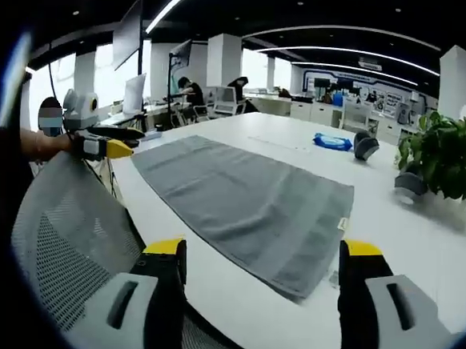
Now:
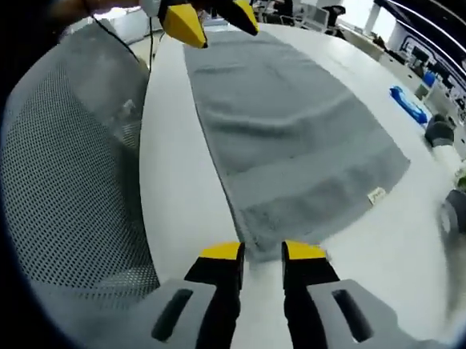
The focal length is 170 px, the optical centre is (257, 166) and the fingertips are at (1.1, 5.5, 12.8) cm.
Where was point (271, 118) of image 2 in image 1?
[249, 215]
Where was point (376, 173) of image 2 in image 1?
[335, 211]
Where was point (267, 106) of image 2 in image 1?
[240, 208]
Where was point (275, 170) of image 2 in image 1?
[274, 247]
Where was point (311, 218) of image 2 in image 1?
[312, 260]
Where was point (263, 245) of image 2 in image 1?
[300, 289]
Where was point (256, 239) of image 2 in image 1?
[294, 288]
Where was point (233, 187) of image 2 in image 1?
[258, 270]
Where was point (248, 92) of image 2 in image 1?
[221, 202]
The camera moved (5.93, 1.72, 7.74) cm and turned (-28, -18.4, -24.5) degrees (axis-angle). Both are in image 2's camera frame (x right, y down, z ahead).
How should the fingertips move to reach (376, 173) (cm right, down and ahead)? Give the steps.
Match in image 1: (335, 211)
Lens distortion: too large to triangulate
Depth ≈ 20.8 cm
Right of the camera ≈ 17.7 cm
Down from the camera ≈ 1.0 cm
Offset = (right, down, depth) - fingertips = (17.7, 1.0, 20.8) - (1.1, 5.5, 12.8) = (16.6, -4.5, 8.0) cm
Between the fingers? no
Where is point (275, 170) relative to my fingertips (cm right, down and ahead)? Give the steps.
Match in image 1: (274, 247)
Lens distortion: too large to triangulate
Depth ≈ 18.8 cm
Right of the camera = (x - centre x) · depth / focal length = (275 - 257) · 18.8 / 170 = 2.0 cm
Down from the camera = (y - centre y) · depth / focal length = (170 - 166) · 18.8 / 170 = 0.4 cm
Offset = (right, down, depth) - fingertips = (2.0, 0.4, 18.8) - (1.1, 5.5, 12.8) = (0.9, -5.1, 6.0) cm
Between the fingers? no
